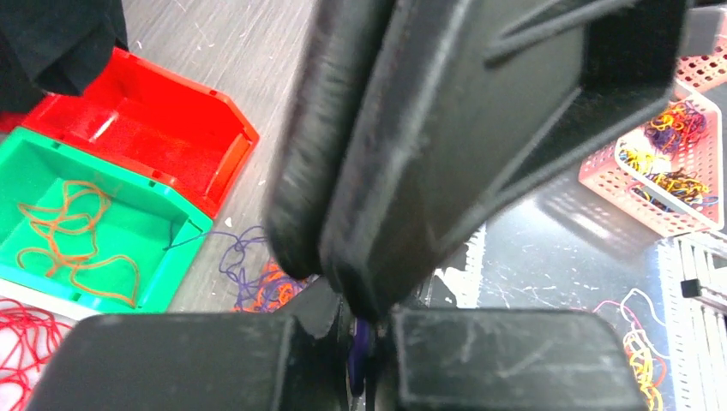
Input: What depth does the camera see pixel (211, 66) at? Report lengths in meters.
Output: 0.502
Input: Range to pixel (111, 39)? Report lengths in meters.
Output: 0.251
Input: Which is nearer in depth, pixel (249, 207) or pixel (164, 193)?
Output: pixel (164, 193)
